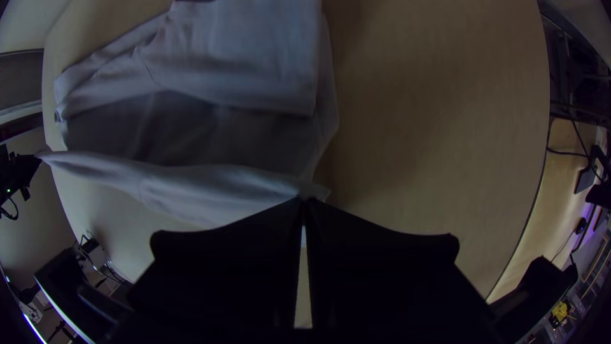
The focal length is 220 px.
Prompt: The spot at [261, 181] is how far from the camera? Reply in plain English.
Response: The spot at [261, 181] has a depth from the camera of 14.9 cm.

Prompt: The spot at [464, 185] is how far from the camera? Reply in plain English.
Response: The spot at [464, 185] has a depth from the camera of 19.5 cm.

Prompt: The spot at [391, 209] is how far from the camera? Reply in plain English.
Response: The spot at [391, 209] has a depth from the camera of 21.2 cm.

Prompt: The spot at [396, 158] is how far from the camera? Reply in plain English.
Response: The spot at [396, 158] has a depth from the camera of 19.8 cm.

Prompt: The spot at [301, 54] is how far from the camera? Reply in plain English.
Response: The spot at [301, 54] has a depth from the camera of 15.4 cm.

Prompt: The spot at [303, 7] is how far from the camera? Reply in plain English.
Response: The spot at [303, 7] has a depth from the camera of 14.0 cm.

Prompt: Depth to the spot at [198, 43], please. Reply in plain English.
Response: The camera sees the spot at [198, 43] at a depth of 16.3 cm.

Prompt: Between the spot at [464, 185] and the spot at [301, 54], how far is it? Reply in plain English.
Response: As the crow flies, the spot at [301, 54] to the spot at [464, 185] is 21.8 cm.

